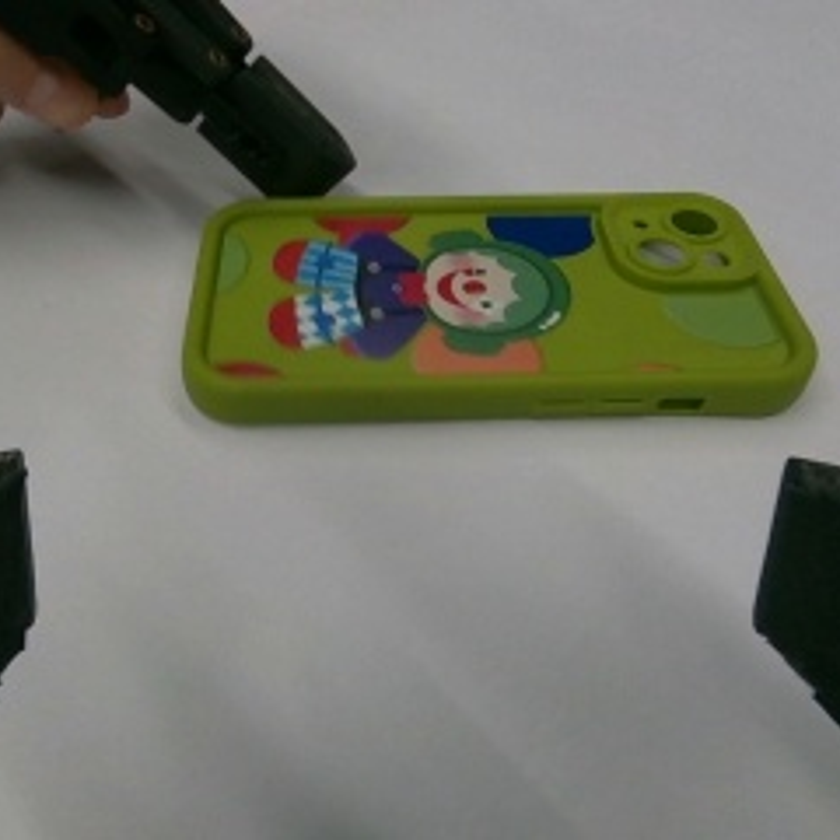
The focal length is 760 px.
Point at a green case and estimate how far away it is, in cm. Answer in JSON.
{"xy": [526, 306], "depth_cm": 19.6}
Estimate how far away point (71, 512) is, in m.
0.174
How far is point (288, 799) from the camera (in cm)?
13.3
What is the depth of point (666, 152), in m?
0.258
